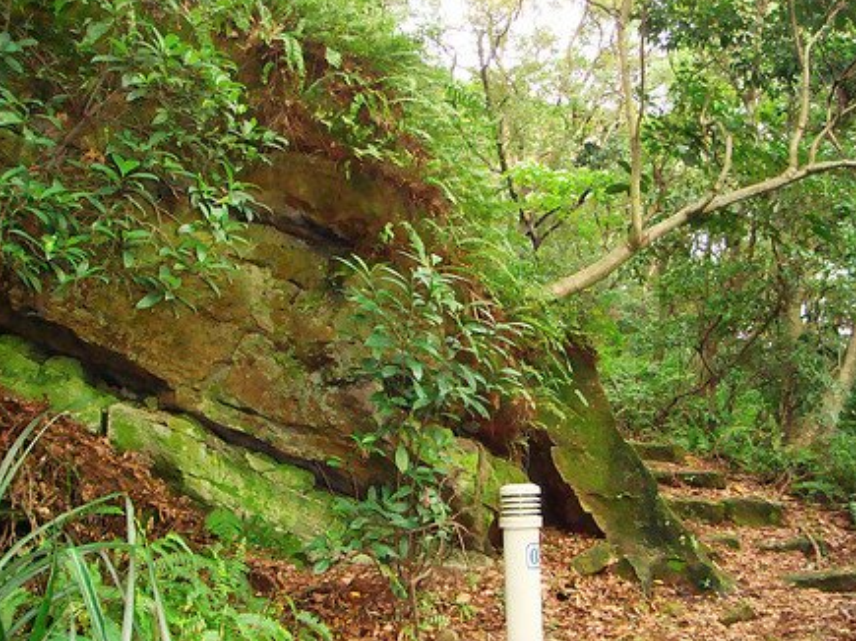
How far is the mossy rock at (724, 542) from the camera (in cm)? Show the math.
Edge pixels: (704, 537), (740, 545)
Physical span ≈ 36.2 cm
Span in pixels = √((740 - 704)² + (545 - 537)²) = 37 px
Focal length ≈ 800 px
Distance from the camera = focal length · physical span / span in pixels = 800 · 36.2 / 37 = 782.7 cm
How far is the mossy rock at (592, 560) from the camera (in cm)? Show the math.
Edge pixels: (576, 572), (613, 547)
Physical span ≈ 34.2 cm
Span in pixels = √((613 - 576)² + (572 - 547)²) = 45 px
Distance from the camera = focal length · physical span / span in pixels = 800 · 34.2 / 45 = 608.0 cm
